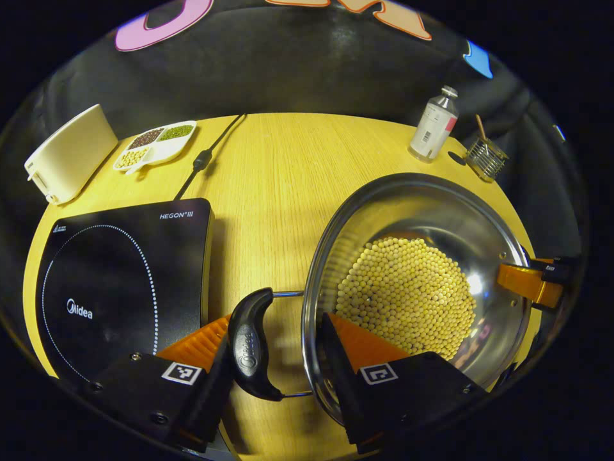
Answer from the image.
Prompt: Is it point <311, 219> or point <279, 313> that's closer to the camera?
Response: point <279, 313>

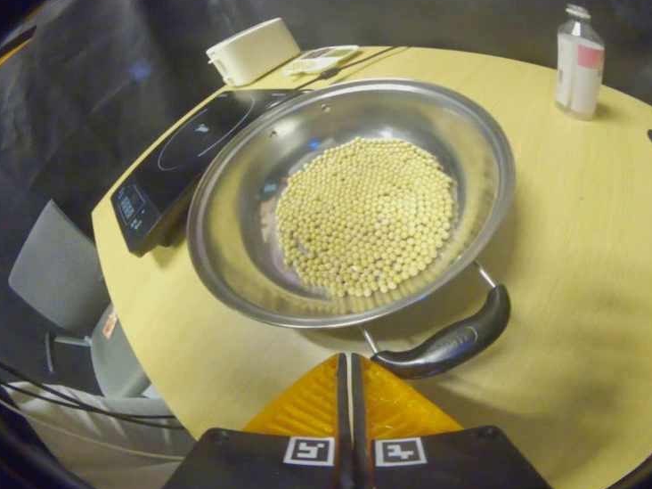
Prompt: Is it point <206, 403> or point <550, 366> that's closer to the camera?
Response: point <550, 366>

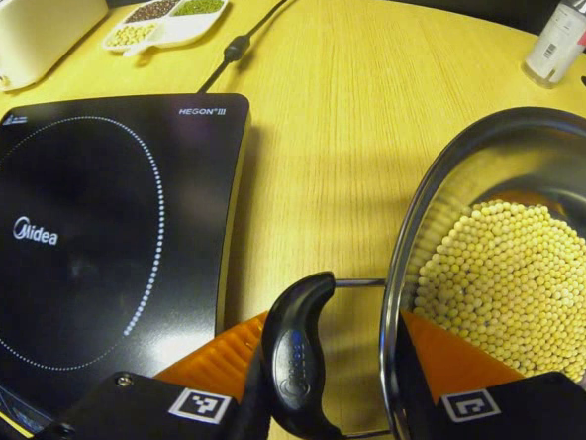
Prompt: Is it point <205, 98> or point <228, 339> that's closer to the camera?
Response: point <228, 339>

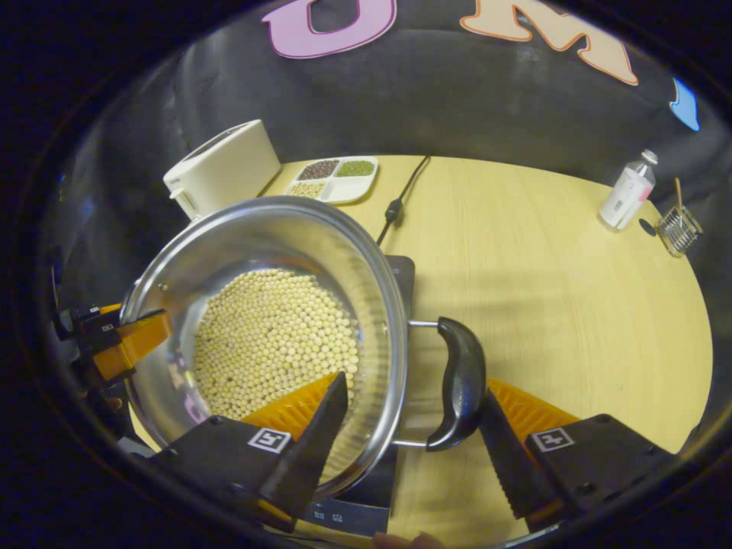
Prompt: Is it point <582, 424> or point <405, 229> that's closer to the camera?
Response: point <582, 424>

